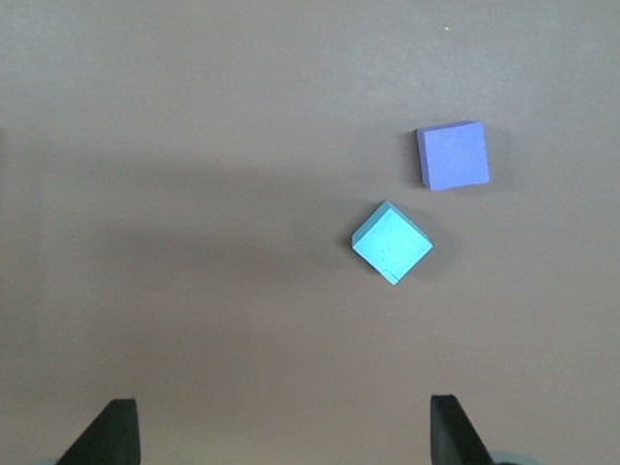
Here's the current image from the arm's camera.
1. Give the straight-line distance between the light blue block at pixel (x=388, y=239) and the tool tip. (Unit: inches) Digits only.
14.5
